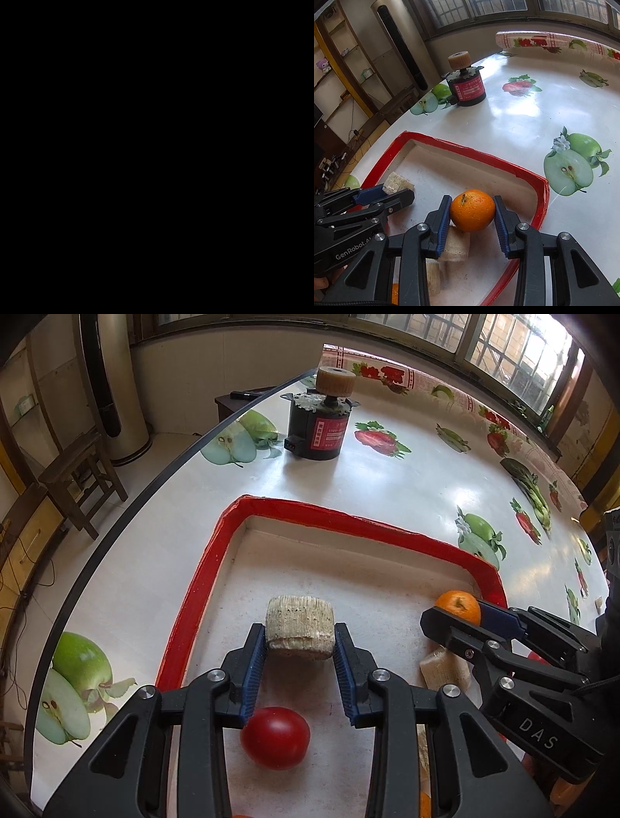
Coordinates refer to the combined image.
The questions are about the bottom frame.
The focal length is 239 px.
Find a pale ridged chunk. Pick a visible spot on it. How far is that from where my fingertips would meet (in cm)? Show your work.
Where the fingertips would meet: at (297, 630), depth ~ 13.1 cm
Pale ridged chunk: at (301, 624), depth ~ 10.5 cm
Forward = object depth - fingertip depth = 10.5 - 13.1 = -2.6 cm
Right of the fingertips ~ 0.2 cm
Down from the fingertips ~ -0.9 cm
Total distance = sqrt(forward**2 + right**2 + down**2) = sqrt((-2.6)**2 + 0.2**2 + (-0.9)**2) = 2.8 cm
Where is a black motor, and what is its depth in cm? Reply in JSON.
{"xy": [318, 427], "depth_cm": 18.6}
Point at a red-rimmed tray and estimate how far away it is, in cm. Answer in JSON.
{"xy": [210, 584], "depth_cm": 12.5}
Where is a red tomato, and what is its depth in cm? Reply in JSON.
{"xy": [275, 737], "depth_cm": 8.2}
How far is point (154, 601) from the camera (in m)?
0.129
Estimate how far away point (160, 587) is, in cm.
13.4
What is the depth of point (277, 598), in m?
0.115
